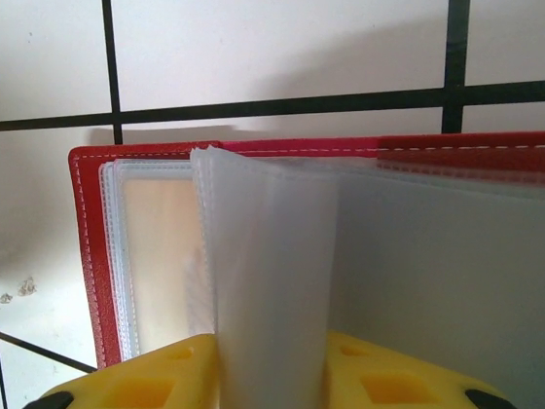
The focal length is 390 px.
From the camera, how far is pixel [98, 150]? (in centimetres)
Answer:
Its depth is about 12.1 centimetres.
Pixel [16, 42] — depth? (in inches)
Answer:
I'd say 5.6 inches.
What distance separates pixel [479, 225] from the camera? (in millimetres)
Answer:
Pixel [479, 225] sits about 78 millimetres away.
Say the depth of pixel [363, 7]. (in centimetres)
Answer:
Roughly 8.7 centimetres from the viewpoint.
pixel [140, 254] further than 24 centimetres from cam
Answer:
No
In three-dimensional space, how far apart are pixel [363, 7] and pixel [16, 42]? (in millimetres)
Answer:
roughly 130 millimetres
